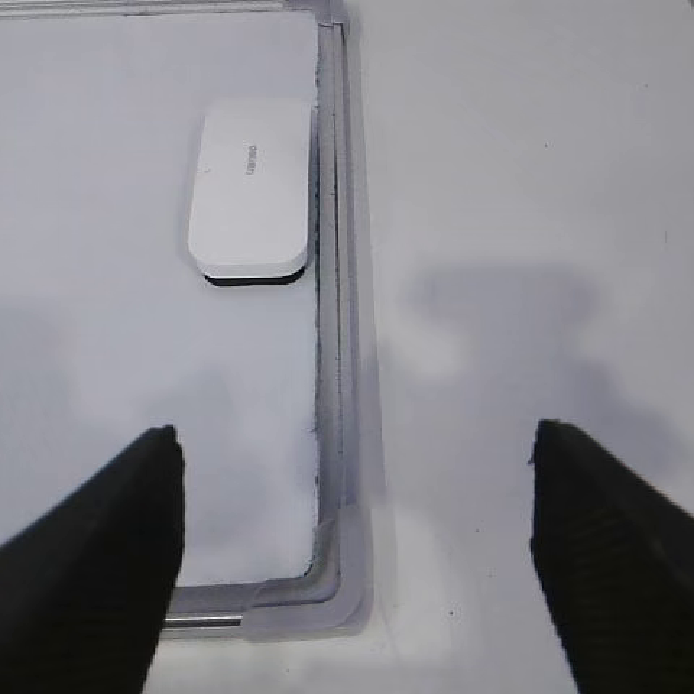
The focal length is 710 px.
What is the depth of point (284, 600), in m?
0.276
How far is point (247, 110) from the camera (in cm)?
41.9
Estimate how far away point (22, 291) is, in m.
0.377
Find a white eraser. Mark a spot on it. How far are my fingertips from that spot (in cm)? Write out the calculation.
Where the fingertips would meet: pixel (355, 469), depth ≈ 12.1 cm
White eraser: pixel (250, 201), depth ≈ 37.6 cm
Forward = object depth − fingertip depth = 37.6 − 12.1 = 25.5 cm
Right of the fingertips ≈ -5.8 cm
Down from the fingertips ≈ -8.9 cm
Distance = √(forward² + right² + down²) = √(25.5² + (-5.8)² + (-8.9)²) = 27.6 cm
